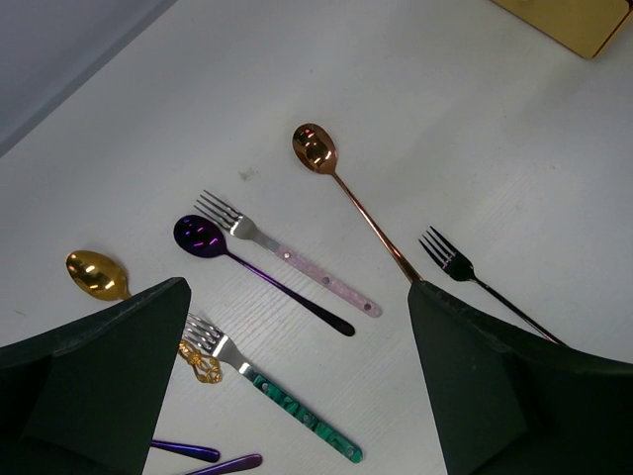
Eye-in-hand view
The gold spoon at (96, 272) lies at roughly three hundred ninety millimetres from the camera.
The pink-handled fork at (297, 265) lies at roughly three hundred seventy-nine millimetres from the camera.
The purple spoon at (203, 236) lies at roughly three hundred eighty-seven millimetres from the camera.
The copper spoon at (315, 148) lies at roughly three hundred eighty-six millimetres from the camera.
